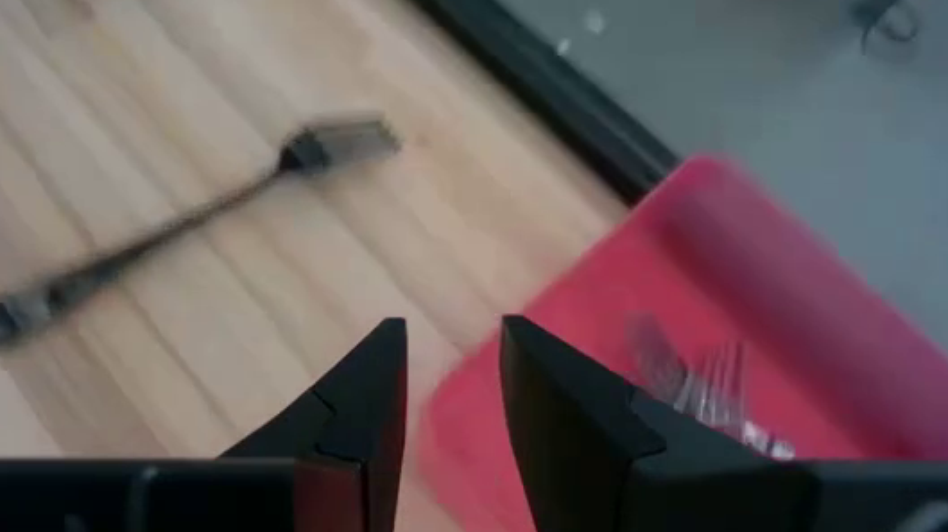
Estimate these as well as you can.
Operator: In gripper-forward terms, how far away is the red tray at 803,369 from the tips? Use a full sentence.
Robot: The fingertips would come level with the red tray at 803,369 after a forward move of 14.1 cm.
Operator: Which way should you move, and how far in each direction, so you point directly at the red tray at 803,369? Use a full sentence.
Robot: Lining up the fingers on the red tray at 803,369 means moving them 18.0 cm to the right and 10.0 cm down.
